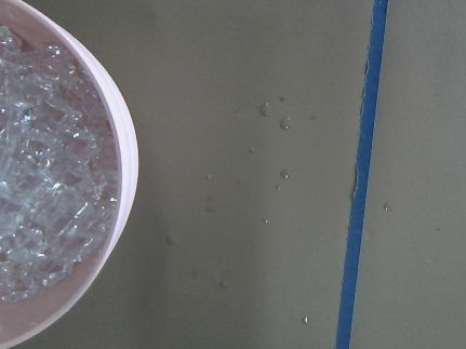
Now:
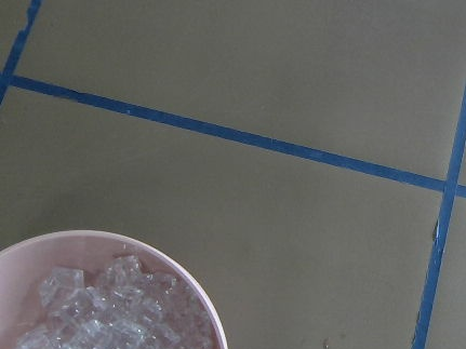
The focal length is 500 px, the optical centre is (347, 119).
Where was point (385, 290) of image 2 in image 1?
[324, 42]
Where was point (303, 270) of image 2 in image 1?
[223, 32]
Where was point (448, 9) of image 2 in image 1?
out of view
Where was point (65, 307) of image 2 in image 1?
out of view
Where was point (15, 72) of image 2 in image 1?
out of view
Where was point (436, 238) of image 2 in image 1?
out of view
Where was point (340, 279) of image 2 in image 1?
[268, 36]
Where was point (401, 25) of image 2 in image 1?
out of view
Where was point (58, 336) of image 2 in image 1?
out of view
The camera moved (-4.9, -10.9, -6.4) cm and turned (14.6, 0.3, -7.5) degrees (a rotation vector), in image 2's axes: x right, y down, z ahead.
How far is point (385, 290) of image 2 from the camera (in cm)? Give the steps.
Same point in image 1: (324, 42)
Lens distortion: small
Without the rotation = (324, 42) rotated by (-14.6, -0.3, 7.5) degrees = (323, 167)
Shift in y = 167 - 290 = -123 px
Pixels from centre = 167 - 119 = 48 px
Depth = (focal length * move down - pixels from centre * move ahead) / shift = (500 * (-10.9) - 48 * (-6.4)) / (-123) = (-5450 - (-307.2)) / (-123) = -5142.8 / (-123) = 41.8 cm
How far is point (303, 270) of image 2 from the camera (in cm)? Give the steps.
Same point in image 1: (223, 32)
Lens distortion: small
Without the rotation = (223, 32) rotated by (-14.6, -0.3, 7.5) degrees = (226, 145)
Shift in y = 145 - 270 = -125 px
Pixels from centre = 145 - 119 = 26 px
Depth = (focal length * move down - pixels from centre * move ahead) / shift = (500 * (-10.9) - 26 * (-6.4)) / (-125) = (-5450 - (-166.4)) / (-125) = -5283.6 / (-125) = 42.3 cm
